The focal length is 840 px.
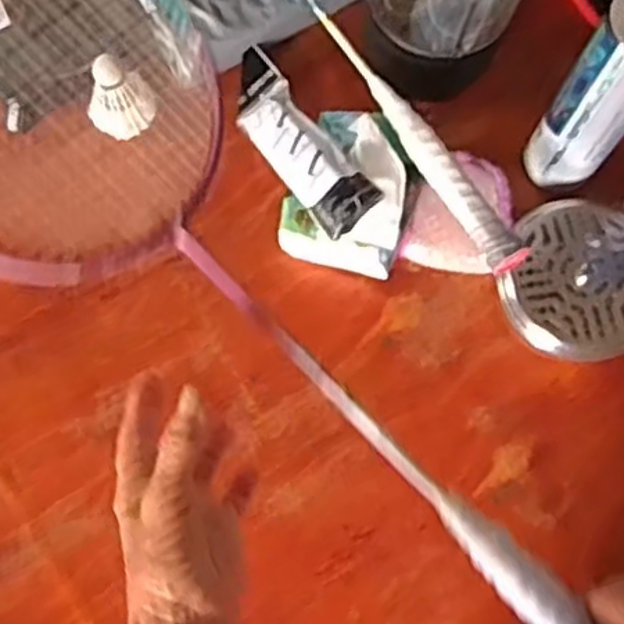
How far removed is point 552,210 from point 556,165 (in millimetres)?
40

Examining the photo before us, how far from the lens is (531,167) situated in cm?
80.4

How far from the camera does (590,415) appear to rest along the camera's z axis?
74.9cm

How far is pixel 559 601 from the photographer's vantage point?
18.78 inches

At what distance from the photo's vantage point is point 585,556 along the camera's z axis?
723 mm

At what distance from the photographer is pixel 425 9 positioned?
757mm

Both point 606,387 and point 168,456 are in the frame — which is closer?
point 168,456

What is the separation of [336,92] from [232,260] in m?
0.19

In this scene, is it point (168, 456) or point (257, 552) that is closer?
point (168, 456)

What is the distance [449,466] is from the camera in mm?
739

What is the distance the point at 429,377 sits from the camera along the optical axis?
2.478ft

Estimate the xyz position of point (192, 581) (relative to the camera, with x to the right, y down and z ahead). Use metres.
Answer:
(-0.056, 0.126, 0.388)

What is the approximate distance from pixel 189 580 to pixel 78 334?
42.0cm

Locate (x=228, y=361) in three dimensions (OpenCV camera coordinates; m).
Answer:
(-0.077, 0.045, 0.765)

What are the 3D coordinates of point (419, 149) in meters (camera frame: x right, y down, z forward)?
(0.091, -0.138, 0.727)

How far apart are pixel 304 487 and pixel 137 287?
235mm

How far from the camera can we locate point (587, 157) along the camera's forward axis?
2.401 ft

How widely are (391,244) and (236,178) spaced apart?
0.557ft

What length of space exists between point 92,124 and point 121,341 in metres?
0.21

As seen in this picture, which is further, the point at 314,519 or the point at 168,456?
the point at 314,519

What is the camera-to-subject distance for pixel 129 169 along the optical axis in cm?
78.2
